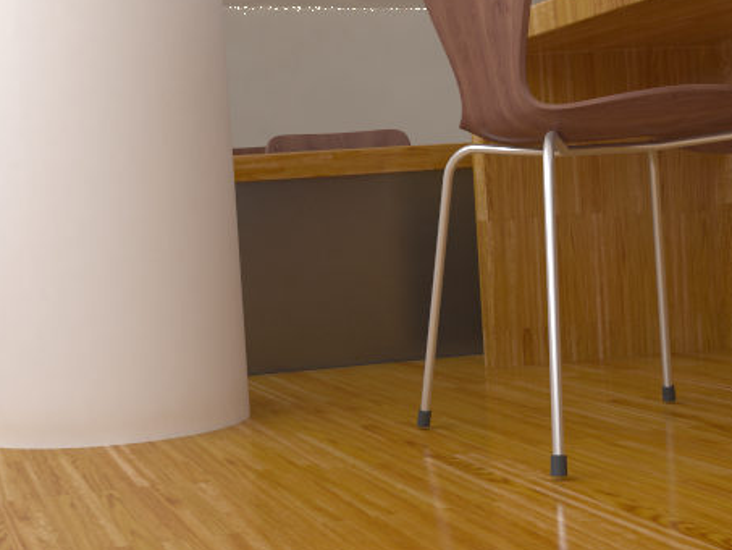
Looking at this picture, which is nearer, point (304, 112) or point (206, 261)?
point (206, 261)

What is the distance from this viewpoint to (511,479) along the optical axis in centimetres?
155

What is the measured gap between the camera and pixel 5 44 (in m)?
1.90

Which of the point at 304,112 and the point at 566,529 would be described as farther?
the point at 304,112

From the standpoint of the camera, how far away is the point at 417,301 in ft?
9.10

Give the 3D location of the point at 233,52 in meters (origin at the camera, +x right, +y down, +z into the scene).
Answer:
(-1.28, -2.14, 13.73)

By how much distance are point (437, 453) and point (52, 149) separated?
2.16 feet

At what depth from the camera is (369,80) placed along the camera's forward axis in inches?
557

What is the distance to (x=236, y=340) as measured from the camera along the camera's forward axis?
81.7 inches

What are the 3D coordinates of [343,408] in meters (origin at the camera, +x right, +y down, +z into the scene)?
(-0.03, 0.20, 2.16)

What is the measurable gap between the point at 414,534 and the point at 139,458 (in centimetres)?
59

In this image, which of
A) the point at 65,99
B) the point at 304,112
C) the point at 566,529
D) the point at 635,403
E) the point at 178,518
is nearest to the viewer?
the point at 566,529

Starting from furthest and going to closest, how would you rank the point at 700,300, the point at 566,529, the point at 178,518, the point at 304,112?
1. the point at 304,112
2. the point at 700,300
3. the point at 178,518
4. the point at 566,529

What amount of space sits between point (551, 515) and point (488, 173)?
49.0 inches

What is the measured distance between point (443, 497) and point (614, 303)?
1.22 meters

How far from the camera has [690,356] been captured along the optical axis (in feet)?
8.42

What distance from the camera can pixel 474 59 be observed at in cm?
173

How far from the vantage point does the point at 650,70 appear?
2.63 metres

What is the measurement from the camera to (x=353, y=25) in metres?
14.1

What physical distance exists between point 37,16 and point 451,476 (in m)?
0.84

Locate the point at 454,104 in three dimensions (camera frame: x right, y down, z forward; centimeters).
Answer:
(88, -170, 1444)

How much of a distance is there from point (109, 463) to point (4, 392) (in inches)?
9.9

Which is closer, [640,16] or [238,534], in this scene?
[238,534]
